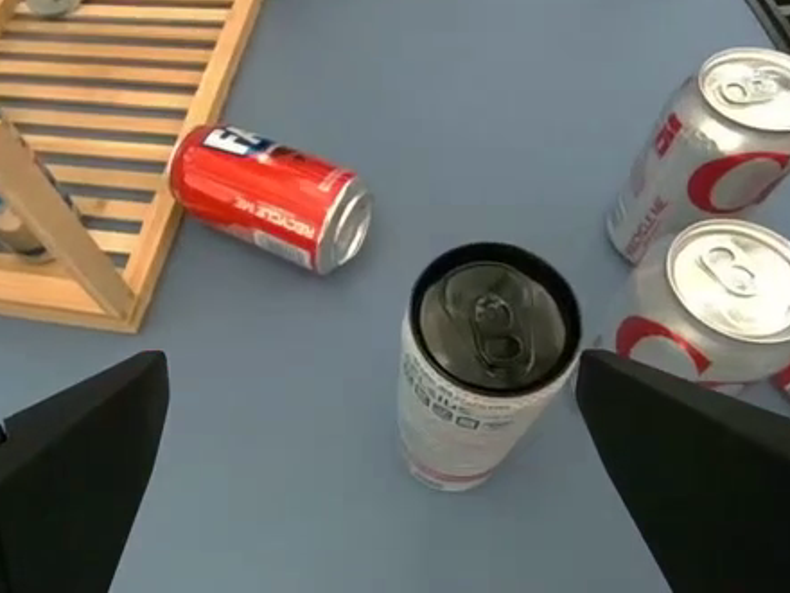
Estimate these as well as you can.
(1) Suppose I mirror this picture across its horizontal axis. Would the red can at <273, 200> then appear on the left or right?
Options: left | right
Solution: left
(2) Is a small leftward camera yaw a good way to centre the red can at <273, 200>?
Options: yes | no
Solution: yes
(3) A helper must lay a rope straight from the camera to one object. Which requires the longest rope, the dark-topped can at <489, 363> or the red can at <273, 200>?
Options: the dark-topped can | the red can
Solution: the red can
